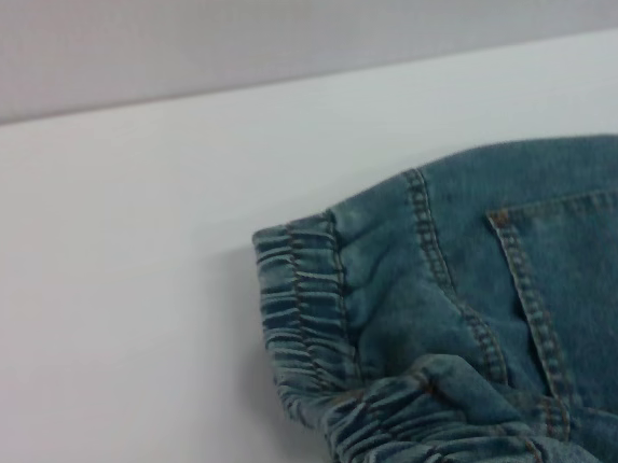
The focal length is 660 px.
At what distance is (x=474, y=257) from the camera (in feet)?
1.080

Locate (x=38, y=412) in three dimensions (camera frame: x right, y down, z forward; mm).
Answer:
(-126, 85, 309)

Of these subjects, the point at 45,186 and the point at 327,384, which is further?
the point at 45,186

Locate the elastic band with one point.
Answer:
(302, 321)

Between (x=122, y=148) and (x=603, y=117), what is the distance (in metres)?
0.283

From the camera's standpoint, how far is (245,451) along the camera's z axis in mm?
296

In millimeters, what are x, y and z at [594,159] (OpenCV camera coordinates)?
(155, -39, 360)

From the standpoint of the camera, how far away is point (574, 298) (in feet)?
1.044

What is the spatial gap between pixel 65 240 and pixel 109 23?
119 mm

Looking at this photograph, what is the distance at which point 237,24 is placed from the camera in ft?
1.207

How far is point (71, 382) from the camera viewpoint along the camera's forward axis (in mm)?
317

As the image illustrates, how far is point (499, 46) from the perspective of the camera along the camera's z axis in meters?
0.421

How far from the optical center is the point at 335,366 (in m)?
0.300

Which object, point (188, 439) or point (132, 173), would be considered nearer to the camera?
point (188, 439)

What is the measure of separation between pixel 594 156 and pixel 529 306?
0.102 meters

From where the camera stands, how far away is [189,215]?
36.6 centimetres

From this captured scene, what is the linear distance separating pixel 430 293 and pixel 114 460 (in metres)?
0.163
